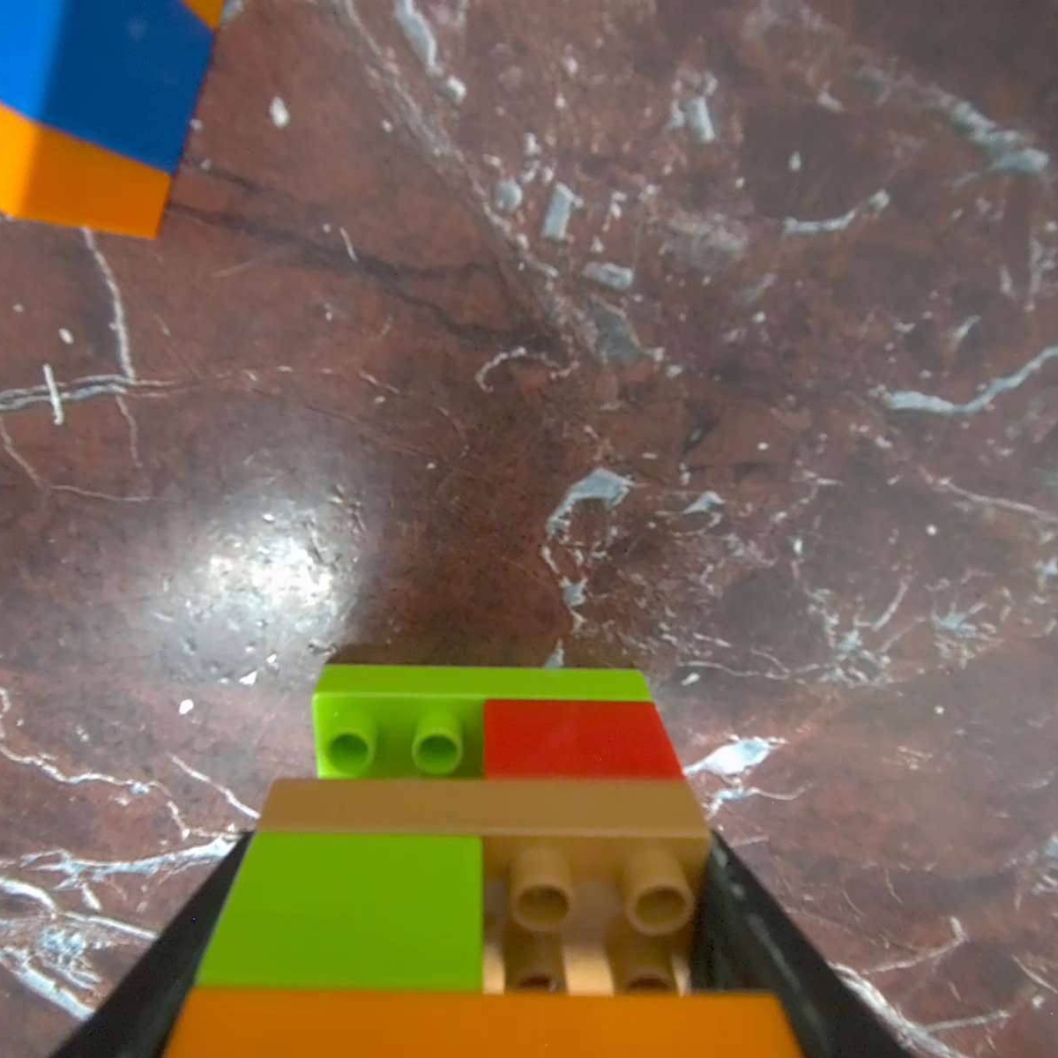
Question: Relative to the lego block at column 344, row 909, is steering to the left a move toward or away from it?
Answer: toward

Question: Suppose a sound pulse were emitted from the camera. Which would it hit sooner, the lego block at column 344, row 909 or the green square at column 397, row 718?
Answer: the lego block

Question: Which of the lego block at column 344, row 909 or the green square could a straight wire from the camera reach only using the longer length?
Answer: the green square

